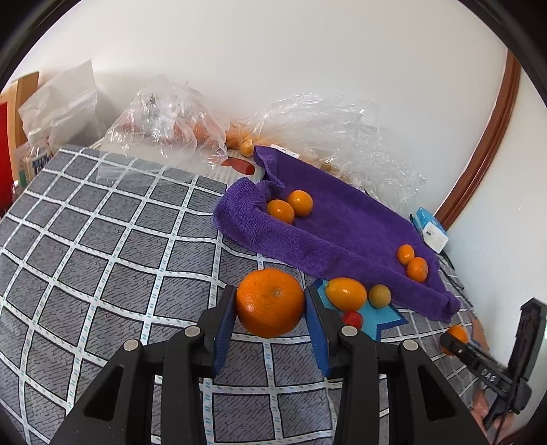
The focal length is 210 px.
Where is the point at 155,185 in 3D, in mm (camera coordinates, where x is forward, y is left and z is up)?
(200, 125, 56)

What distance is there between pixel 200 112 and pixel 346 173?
0.965 ft

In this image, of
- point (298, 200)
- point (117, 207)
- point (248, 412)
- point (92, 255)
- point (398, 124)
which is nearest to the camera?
point (248, 412)

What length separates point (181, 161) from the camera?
235mm

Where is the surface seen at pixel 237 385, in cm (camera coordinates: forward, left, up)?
(10.5, 2.1, -9.1)

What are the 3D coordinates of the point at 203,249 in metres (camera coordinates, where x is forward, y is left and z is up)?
(0.168, 0.055, -0.009)

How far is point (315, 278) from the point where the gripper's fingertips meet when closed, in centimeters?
8.7

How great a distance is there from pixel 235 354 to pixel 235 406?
0.036 m

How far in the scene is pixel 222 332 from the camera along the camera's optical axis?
7.9 cm

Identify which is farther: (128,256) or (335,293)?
(335,293)

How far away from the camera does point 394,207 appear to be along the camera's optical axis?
462 millimetres

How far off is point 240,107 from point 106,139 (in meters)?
0.291

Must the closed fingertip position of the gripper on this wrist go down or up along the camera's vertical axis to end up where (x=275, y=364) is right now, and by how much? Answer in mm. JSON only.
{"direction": "down", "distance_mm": 52}

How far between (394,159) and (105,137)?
54.1cm

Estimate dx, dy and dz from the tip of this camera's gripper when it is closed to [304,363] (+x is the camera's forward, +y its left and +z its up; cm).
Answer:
(0.2, -2.5, -5.6)

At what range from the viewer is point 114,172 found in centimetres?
18.2

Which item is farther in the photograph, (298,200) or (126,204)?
(298,200)

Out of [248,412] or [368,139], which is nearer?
[248,412]

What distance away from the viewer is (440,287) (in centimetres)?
25.2

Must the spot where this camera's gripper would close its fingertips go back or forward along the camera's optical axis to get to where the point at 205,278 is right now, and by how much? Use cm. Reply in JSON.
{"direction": "forward", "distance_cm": 2.0}

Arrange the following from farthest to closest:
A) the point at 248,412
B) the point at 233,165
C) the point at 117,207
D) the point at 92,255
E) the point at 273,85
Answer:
the point at 273,85 > the point at 233,165 > the point at 117,207 > the point at 92,255 > the point at 248,412

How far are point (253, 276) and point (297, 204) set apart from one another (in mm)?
158

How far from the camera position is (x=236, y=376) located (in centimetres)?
11.0

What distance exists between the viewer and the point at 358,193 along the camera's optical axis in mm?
361

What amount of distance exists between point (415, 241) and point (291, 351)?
1.152 feet

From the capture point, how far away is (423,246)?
0.326 meters

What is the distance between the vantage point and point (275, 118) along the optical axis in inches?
14.23
